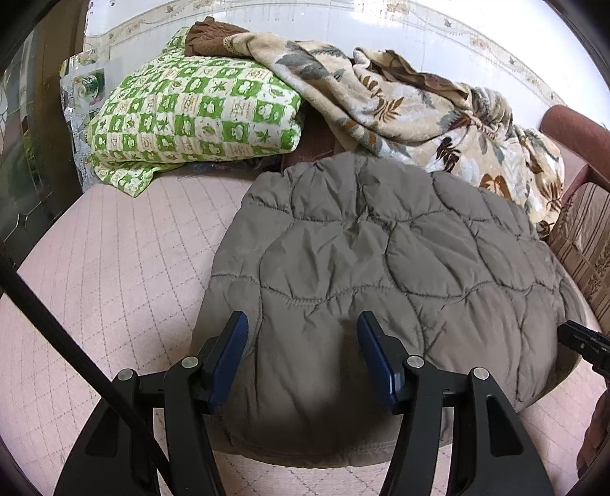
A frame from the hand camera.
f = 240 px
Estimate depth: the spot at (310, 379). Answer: Roughly 10.4 cm.
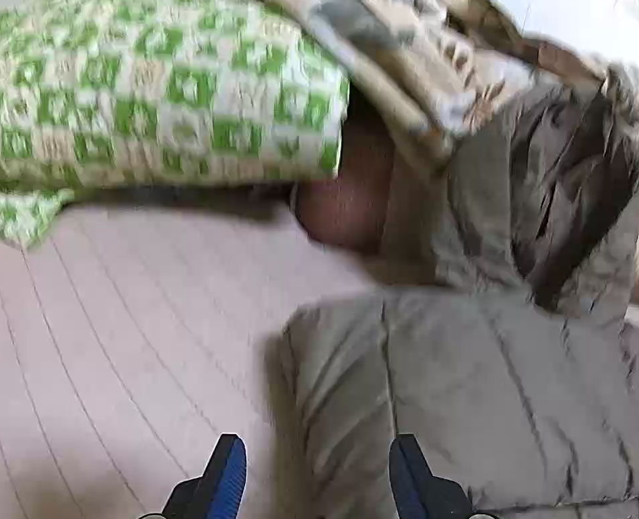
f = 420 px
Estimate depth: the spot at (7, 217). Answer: Roughly 36.3 cm.
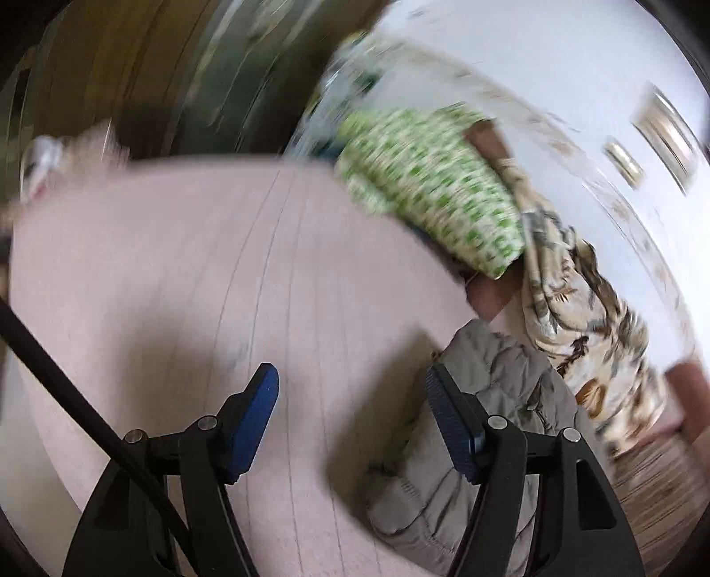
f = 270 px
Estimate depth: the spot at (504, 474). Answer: Roughly 4.9 cm.
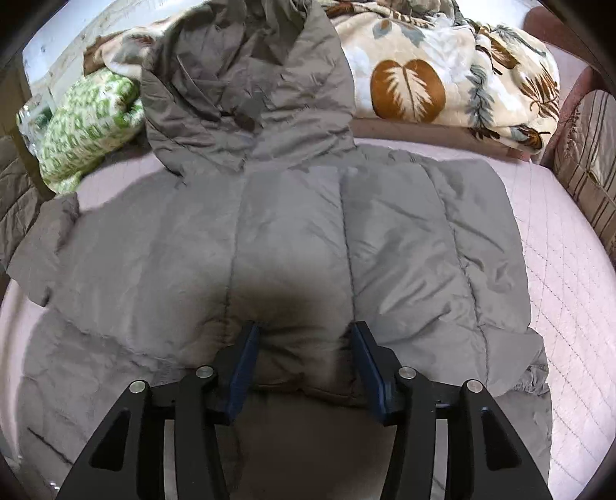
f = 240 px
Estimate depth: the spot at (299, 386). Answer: Roughly 10.7 cm.
